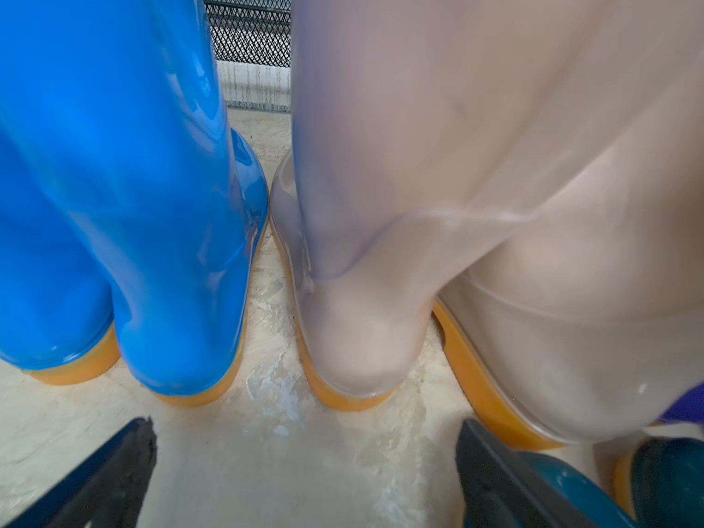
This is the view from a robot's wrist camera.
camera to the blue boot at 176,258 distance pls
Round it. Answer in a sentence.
The depth of the blue boot at 176,258 is 10 centimetres.
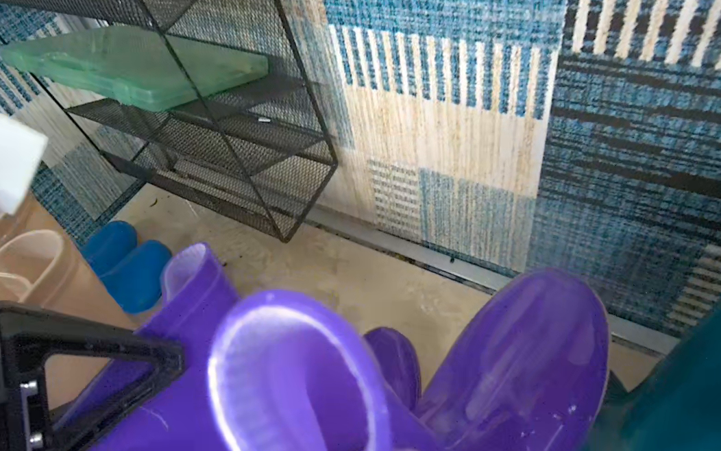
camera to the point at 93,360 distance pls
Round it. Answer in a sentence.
The depth of the point at 93,360 is 22 centimetres.
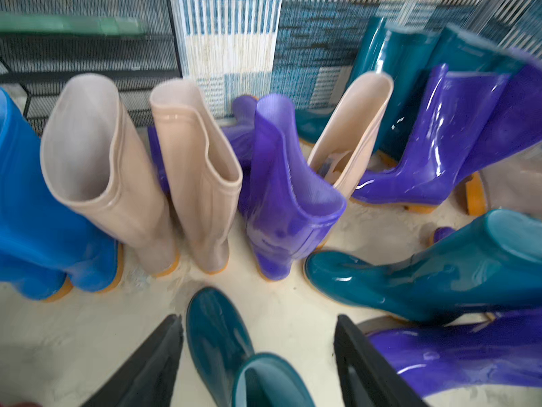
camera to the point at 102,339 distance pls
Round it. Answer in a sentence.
The depth of the point at 102,339 is 34 centimetres.
